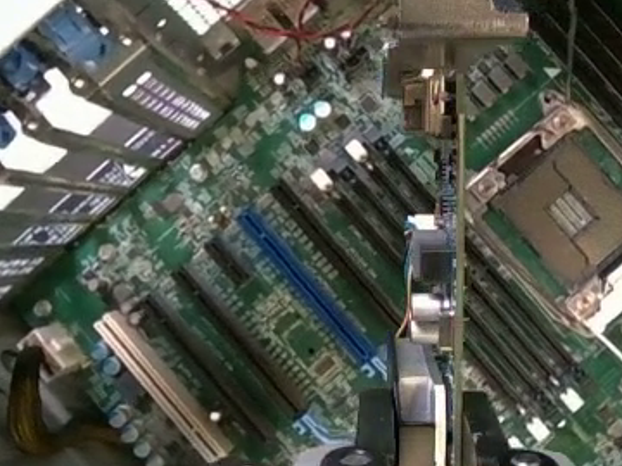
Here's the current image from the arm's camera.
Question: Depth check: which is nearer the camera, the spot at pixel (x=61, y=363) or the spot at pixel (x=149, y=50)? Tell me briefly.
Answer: Going with the spot at pixel (x=149, y=50).

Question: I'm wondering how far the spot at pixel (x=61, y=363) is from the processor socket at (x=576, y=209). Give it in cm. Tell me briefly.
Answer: Roughly 24.5 cm.

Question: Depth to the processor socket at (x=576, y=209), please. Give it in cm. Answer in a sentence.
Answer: It's 30.7 cm away.

